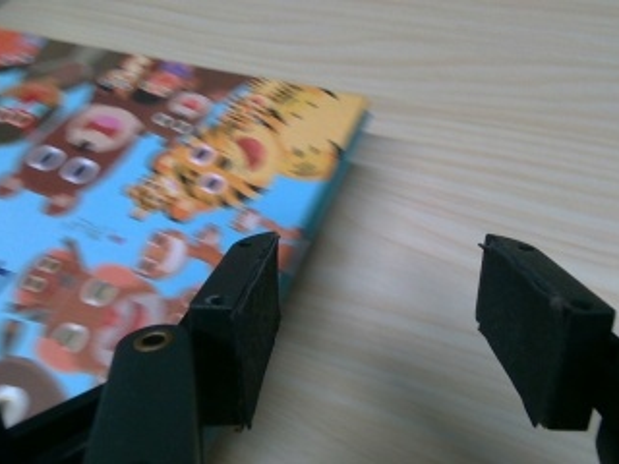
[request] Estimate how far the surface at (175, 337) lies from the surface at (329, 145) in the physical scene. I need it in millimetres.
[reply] approx. 99 mm
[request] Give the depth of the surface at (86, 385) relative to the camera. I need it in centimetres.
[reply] approx. 11 cm
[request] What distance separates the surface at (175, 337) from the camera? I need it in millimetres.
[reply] approx. 64 mm
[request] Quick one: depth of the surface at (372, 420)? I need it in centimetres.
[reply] approx. 13 cm
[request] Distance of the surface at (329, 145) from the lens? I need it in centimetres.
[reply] approx. 15 cm
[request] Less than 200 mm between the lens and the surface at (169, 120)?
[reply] yes
